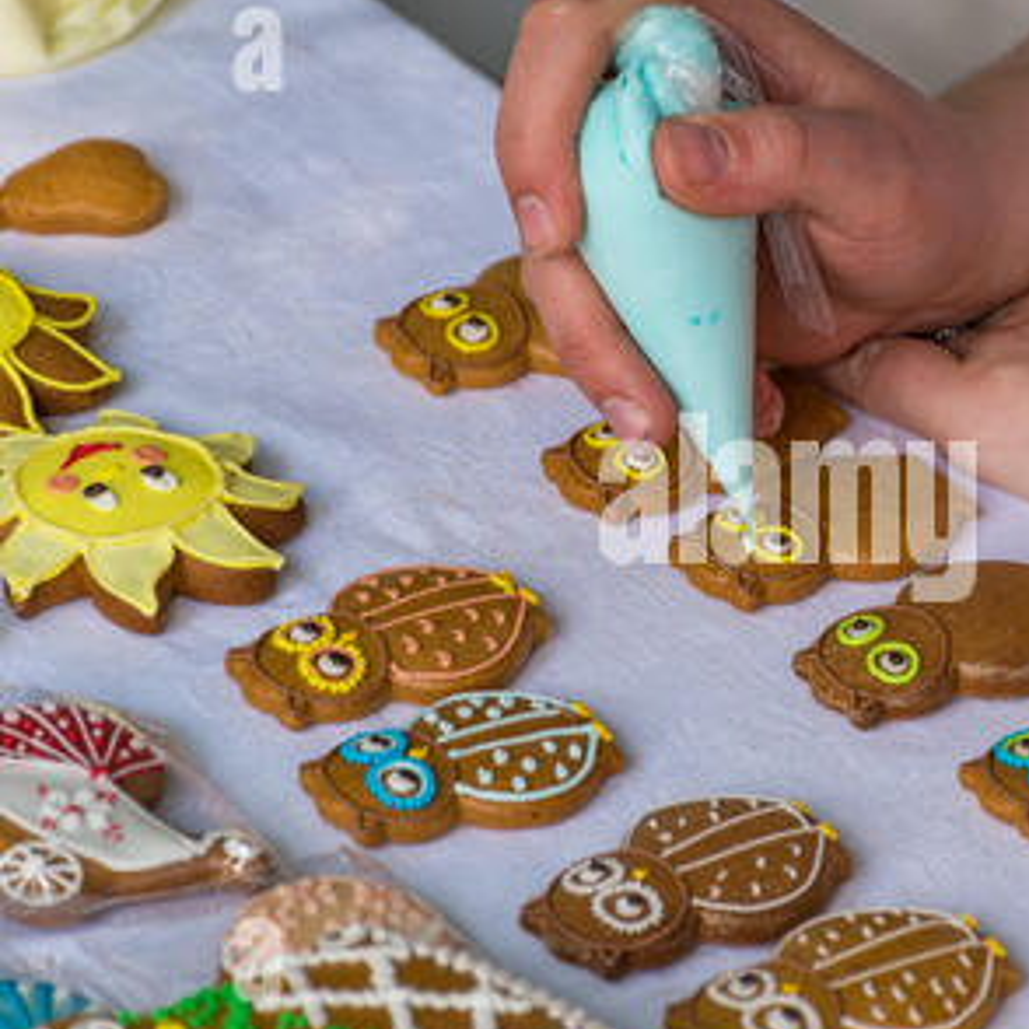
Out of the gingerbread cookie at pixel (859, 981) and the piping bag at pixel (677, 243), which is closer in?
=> the gingerbread cookie
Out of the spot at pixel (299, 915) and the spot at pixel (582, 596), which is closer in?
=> the spot at pixel (299, 915)
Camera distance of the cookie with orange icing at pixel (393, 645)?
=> 29.3 inches
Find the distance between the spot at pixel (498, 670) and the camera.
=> 29.3 inches
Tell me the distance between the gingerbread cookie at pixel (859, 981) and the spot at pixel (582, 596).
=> 6.0 inches
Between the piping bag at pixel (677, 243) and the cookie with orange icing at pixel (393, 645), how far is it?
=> 4.5 inches
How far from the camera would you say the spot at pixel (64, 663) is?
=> 29.5 inches
